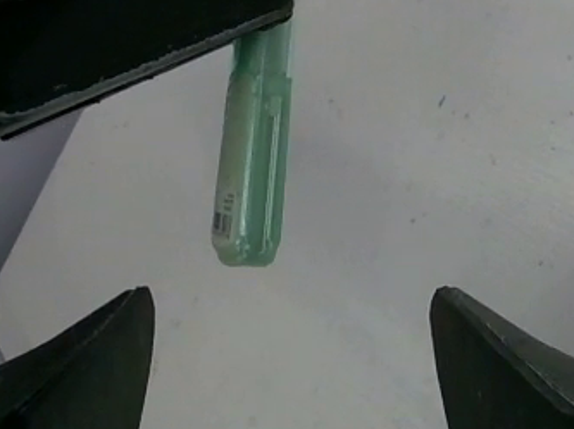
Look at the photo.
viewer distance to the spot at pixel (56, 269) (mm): 574
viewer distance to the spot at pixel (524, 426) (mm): 91
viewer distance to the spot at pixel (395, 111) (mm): 370
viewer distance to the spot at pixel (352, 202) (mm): 373
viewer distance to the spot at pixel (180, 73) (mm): 525
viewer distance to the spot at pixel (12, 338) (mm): 595
